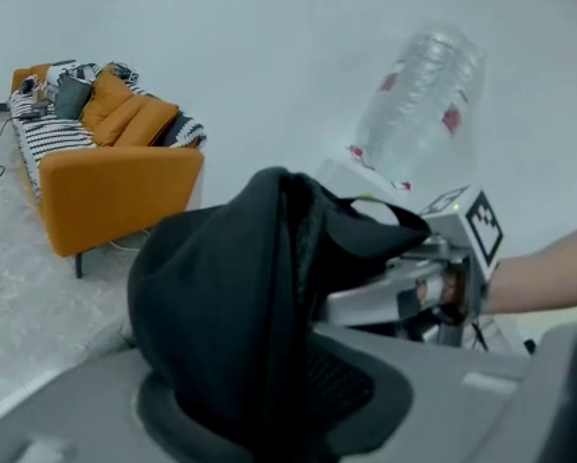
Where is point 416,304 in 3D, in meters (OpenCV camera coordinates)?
(0.101, 0.057, 0.145)

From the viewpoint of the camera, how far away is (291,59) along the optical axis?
25.44 inches

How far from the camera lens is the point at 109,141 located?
2.259 ft

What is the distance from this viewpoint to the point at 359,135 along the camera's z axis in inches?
20.94

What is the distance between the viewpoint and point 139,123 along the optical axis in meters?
0.713

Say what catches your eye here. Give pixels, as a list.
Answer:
- bag [225,312]

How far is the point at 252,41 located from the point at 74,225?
0.999 m

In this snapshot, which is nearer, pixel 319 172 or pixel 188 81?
pixel 319 172

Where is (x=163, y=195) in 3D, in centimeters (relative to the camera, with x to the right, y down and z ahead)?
(-56.9, -16.3, 81.2)

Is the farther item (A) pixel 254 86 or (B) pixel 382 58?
(A) pixel 254 86

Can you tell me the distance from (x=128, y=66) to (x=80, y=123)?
0.498m

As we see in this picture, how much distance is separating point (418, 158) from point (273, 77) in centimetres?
61.6

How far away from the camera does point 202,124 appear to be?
2.795ft

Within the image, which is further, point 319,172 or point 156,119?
point 156,119

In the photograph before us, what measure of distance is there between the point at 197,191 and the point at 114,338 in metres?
0.949

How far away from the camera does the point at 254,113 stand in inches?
30.15

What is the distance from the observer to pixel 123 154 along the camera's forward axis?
52.3cm

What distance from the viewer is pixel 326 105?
2.235ft
